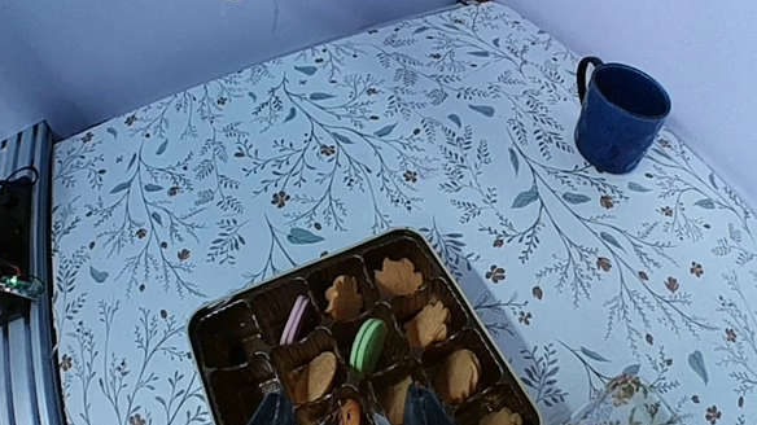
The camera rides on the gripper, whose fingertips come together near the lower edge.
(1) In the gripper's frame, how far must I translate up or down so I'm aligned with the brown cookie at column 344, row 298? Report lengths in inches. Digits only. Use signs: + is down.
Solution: 5
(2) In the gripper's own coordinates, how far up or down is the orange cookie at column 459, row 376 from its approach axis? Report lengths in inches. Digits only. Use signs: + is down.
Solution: 5
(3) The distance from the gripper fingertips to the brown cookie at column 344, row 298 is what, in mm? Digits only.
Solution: 212
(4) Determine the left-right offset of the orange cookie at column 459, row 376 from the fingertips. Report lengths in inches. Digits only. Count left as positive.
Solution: -3
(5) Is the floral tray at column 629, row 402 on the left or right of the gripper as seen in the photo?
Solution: right
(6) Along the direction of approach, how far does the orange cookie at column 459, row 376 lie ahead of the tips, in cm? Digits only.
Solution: 12
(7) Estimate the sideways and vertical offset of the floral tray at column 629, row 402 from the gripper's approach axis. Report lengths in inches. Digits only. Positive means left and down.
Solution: [-9, 7]
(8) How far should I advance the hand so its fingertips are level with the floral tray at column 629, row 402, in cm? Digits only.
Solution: 10
